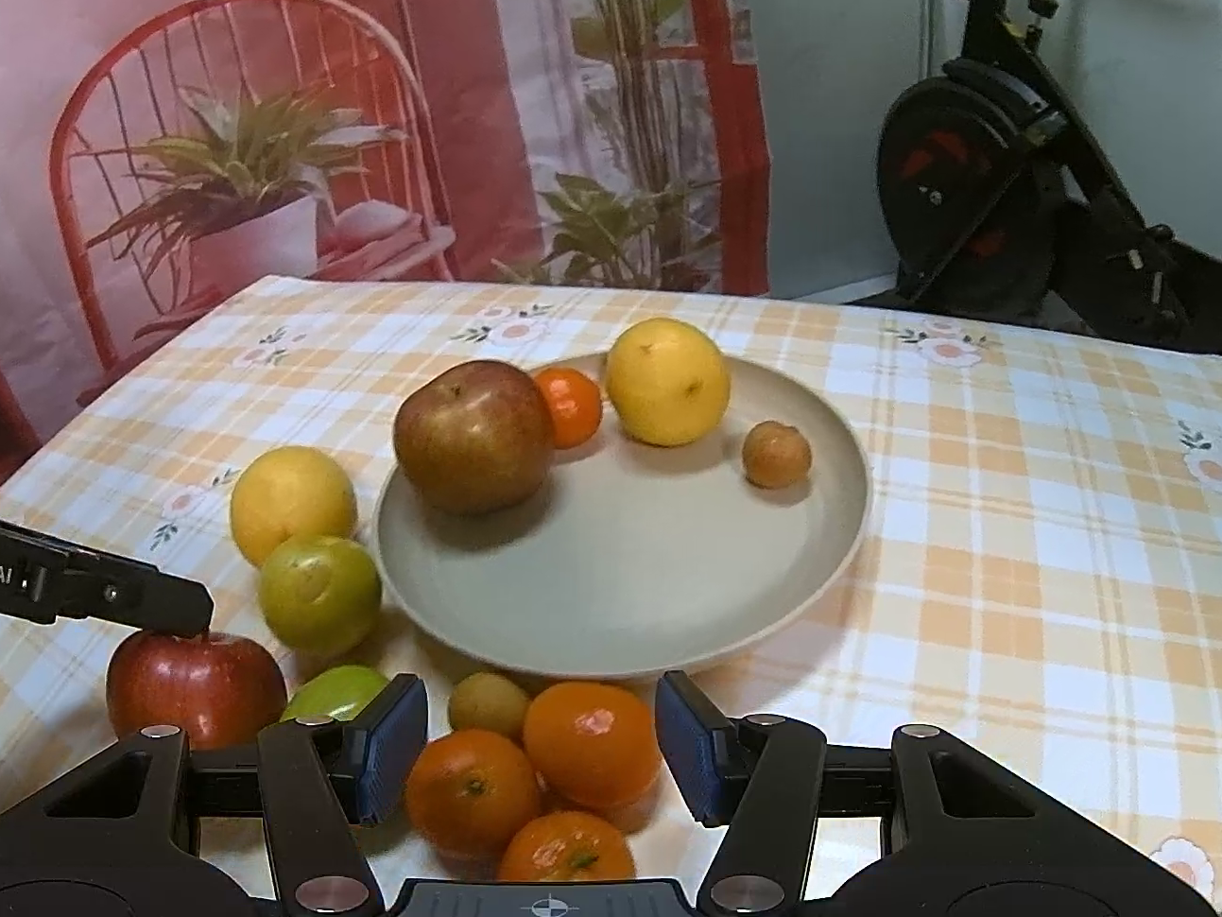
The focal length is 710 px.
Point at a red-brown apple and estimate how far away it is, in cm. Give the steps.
Position in the image: (473, 437)
Edges: (406, 476), (546, 405)
Span in the image = √((546 − 406)² + (476 − 405)²) = 157 px
Real span ≈ 6.3 cm
Depth = focal length × real span ÷ span in the image = 710 × 6.3 ÷ 157 = 28.5 cm
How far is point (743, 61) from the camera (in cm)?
80.4
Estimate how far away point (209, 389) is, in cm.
47.8
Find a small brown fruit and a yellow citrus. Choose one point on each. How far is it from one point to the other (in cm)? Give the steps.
Small brown fruit: pixel (775, 453), depth ≈ 27.0 cm
Yellow citrus: pixel (664, 380), depth ≈ 28.1 cm
Difference across the image ≈ 5.2 cm
Depth difference = 28.1 − 27.0 = 1.1 cm
Distance = √(difference across the image² + depth difference²) = √(5.2² + 1.1²) = 5.3 cm
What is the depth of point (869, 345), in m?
0.37
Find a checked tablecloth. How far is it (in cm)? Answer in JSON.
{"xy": [1047, 579], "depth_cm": 22.1}
